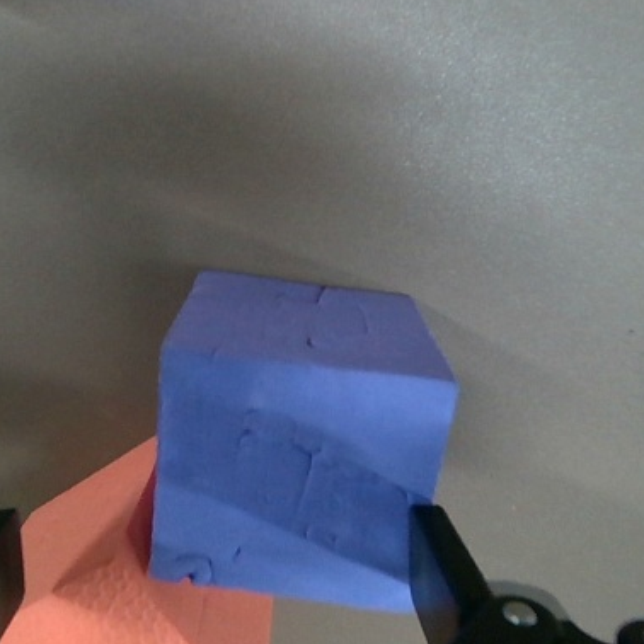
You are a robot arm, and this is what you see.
To centre the orange block @ column 123, row 605 in the photo, should the camera be panned right or left?
left
Picture a shutter sliding up over the image from the bottom. Which gets covered first: the blue-purple block @ column 292, row 428 or the orange block @ column 123, row 605?
the orange block
If this photo were rotated 90 degrees counterclockwise, would the orange block @ column 123, row 605 be below or above the blue-purple block @ column 292, row 428?
below
